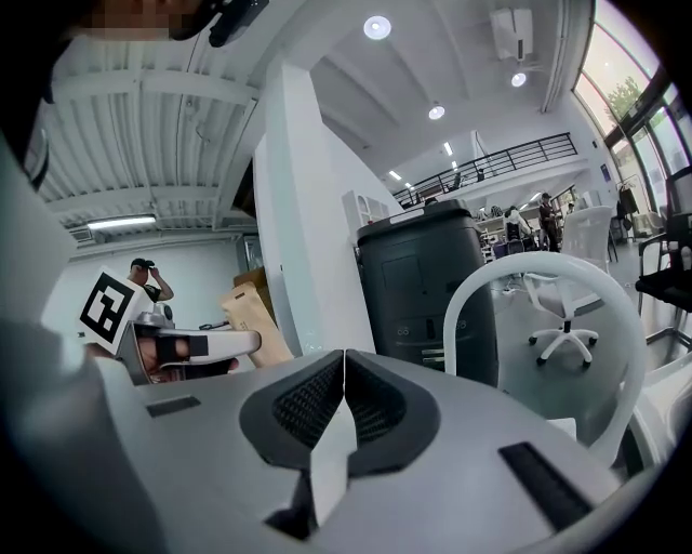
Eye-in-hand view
how about the packet at (254,322), is it farther than 290 mm from the camera
Write 1 for yes and 0 for no. -> 0
The spot at pixel (280,298) — depth (millimeters)? A rough figure will do. -> 1331 mm
Okay, the spot at pixel (496,271) versus the spot at pixel (486,181): which one's closer to the camera? -> The spot at pixel (496,271)
i need the depth for the spot at pixel (267,216)
(in millimeters) A rough figure will do. -> 1339 mm
Which is further off, the spot at pixel (468,259) or the spot at pixel (215,267)? -> The spot at pixel (215,267)
What distance is the spot at pixel (452,342) from the camera at (millimeters)? A rough figure will do. -> 172 mm
